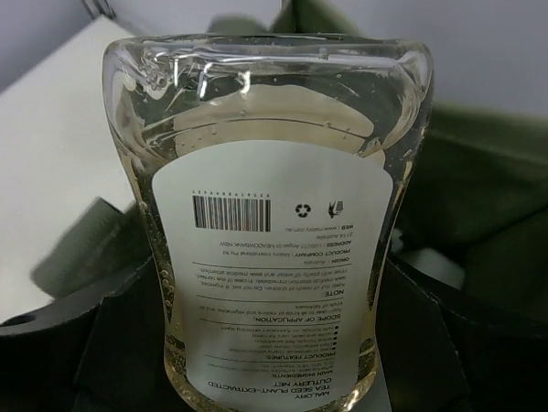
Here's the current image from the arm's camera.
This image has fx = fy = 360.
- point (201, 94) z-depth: 8.0 centimetres
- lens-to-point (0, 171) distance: 50.8 centimetres
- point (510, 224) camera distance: 25.0 centimetres
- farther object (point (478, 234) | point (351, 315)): point (478, 234)
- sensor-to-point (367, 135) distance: 8.4 centimetres
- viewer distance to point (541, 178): 20.3 centimetres
